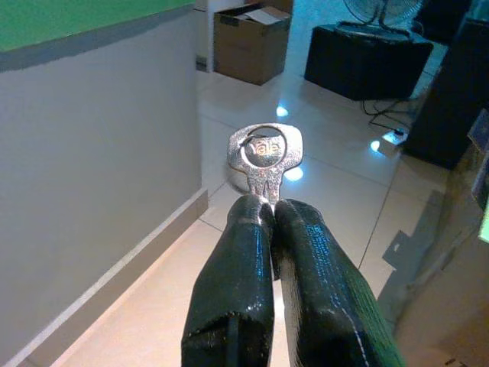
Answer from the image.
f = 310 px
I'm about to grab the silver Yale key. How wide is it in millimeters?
My estimate is 28 mm.
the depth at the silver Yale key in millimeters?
It's 120 mm away.
